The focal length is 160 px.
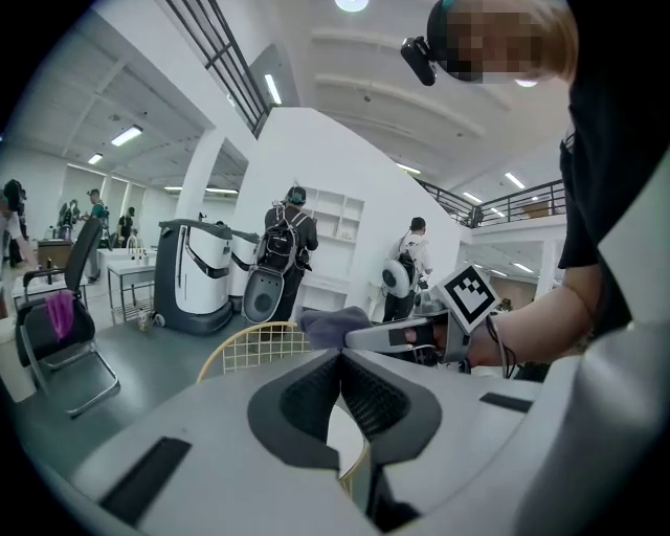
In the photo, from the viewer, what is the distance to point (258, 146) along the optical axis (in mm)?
2183

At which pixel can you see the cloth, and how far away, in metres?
(332, 326), 0.201 metres

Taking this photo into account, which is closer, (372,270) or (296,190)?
(296,190)

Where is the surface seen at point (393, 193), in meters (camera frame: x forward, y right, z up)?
(2.233, 0.866, 1.199)

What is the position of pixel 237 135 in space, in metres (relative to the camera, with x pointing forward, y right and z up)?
(1.701, -1.495, 2.023)

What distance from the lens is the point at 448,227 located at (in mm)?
2345

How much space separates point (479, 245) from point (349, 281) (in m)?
4.26

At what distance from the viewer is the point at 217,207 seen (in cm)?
398.9

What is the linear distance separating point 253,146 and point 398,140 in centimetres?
499.4

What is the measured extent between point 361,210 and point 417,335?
7.365 ft

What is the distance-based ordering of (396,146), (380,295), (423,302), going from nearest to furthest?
(423,302)
(380,295)
(396,146)

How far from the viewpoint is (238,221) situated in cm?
228.5

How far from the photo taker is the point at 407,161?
5374 mm

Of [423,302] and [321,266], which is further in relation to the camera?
[321,266]

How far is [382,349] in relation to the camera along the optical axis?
0.17 metres

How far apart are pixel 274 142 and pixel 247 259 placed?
2061 millimetres

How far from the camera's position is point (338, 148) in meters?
2.17

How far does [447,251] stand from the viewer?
2382mm
